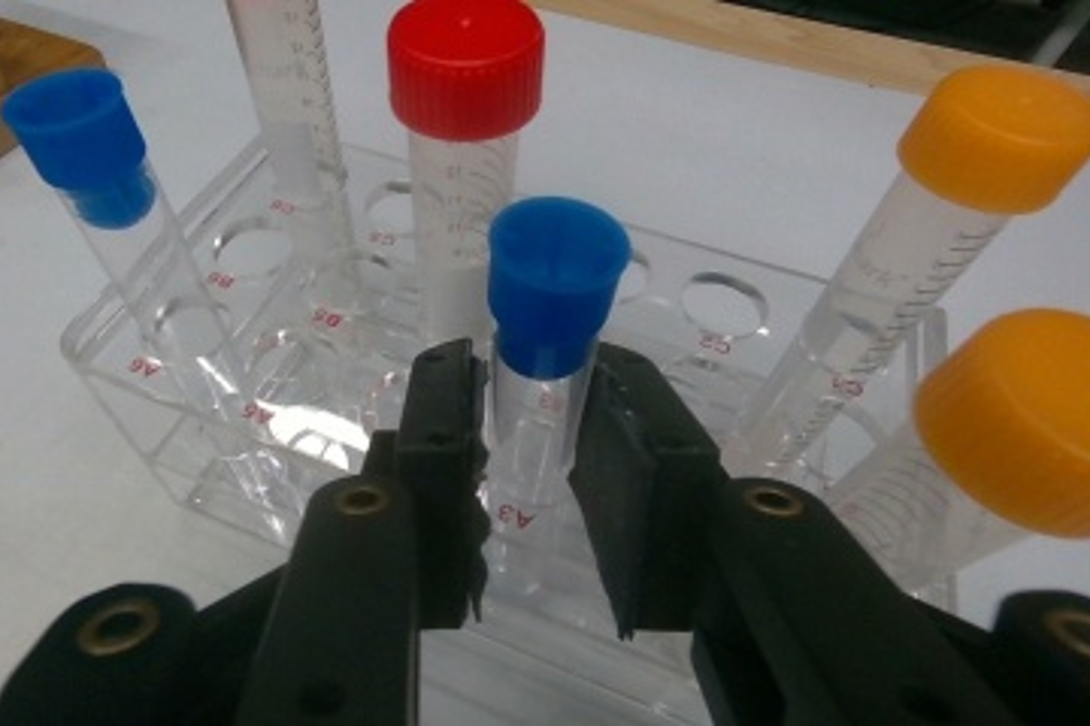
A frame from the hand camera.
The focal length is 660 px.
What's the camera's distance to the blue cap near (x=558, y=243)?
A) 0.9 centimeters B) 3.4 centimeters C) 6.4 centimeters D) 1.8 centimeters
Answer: C
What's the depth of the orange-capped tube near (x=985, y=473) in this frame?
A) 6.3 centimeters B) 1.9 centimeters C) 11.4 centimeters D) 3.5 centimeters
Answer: A
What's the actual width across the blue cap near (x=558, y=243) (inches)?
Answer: 0.5 inches.
